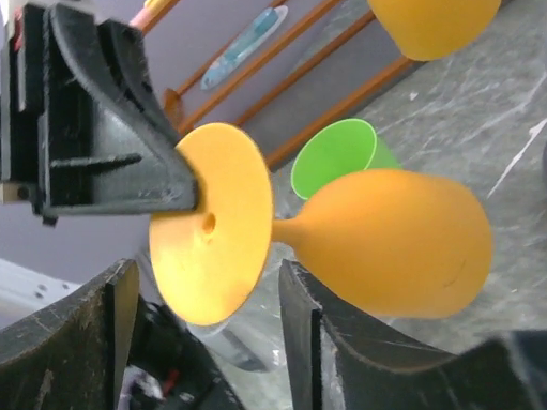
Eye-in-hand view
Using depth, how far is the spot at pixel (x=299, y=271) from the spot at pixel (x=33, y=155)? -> around 15.9 cm
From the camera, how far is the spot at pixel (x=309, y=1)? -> around 62.8 cm
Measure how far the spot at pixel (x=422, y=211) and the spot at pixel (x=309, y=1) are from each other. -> around 49.0 cm
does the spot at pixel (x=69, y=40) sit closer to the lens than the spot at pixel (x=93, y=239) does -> yes
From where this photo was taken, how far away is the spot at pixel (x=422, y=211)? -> around 22.3 cm
